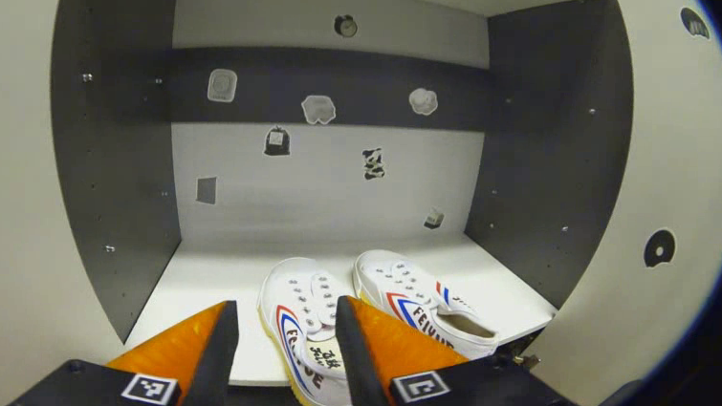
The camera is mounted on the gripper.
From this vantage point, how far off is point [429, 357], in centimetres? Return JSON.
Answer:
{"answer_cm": 9.8}
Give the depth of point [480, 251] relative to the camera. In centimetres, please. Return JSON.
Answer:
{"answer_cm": 50.3}
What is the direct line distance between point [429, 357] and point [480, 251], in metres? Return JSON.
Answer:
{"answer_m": 0.446}
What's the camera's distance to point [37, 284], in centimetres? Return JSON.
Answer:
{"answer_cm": 9.6}
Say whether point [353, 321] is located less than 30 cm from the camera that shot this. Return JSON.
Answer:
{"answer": true}
